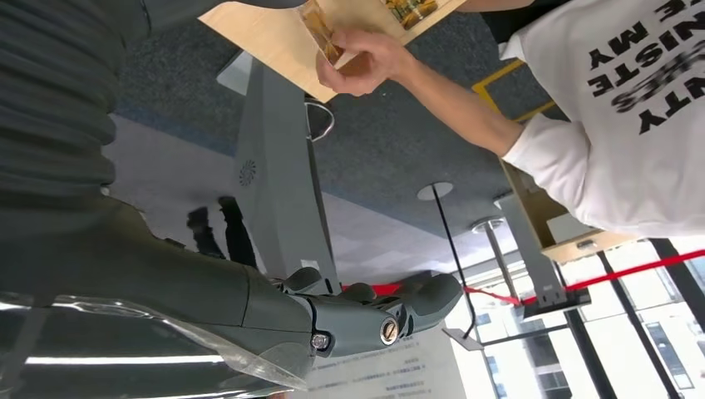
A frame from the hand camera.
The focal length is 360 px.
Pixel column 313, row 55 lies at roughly 0.522 metres from the camera.
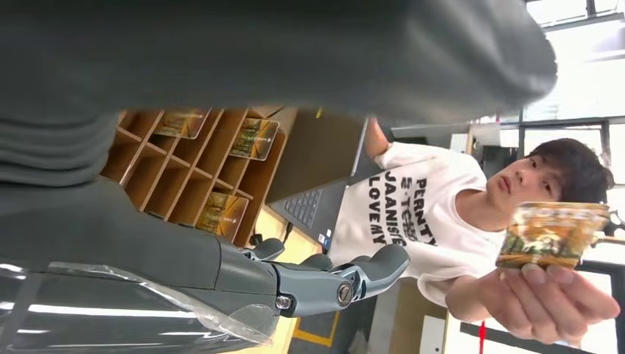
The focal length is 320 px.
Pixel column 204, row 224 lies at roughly 0.328 metres from the camera.
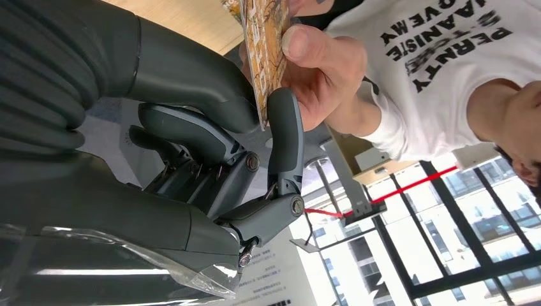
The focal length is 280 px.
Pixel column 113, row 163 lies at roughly 2.204 metres from the camera.
